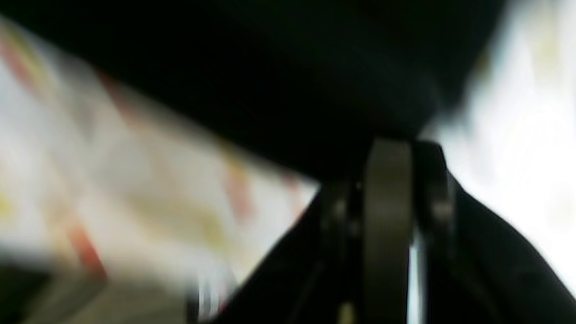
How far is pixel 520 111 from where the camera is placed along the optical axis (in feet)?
0.584

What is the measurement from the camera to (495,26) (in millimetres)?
170

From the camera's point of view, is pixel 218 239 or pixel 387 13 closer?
pixel 387 13

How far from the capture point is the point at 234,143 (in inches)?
7.59

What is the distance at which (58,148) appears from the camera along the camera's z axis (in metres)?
0.210

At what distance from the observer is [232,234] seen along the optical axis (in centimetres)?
20.5

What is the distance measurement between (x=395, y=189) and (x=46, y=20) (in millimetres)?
135

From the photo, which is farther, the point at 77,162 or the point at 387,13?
the point at 77,162

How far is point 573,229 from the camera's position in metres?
0.183

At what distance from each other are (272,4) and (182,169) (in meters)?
0.064

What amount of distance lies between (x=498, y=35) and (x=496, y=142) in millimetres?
34

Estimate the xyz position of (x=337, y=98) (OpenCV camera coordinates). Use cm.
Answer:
(1.5, -1.9, 17.4)

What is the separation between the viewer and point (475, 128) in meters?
0.182

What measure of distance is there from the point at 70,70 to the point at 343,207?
13.3 cm

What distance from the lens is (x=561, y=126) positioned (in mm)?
176

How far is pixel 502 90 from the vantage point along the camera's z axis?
0.178m

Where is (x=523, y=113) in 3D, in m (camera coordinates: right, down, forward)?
(0.076, -0.016, 0.178)

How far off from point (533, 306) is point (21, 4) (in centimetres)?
17.3

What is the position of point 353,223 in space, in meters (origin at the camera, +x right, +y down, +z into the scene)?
(0.011, 0.011, 0.098)

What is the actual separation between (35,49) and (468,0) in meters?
0.134
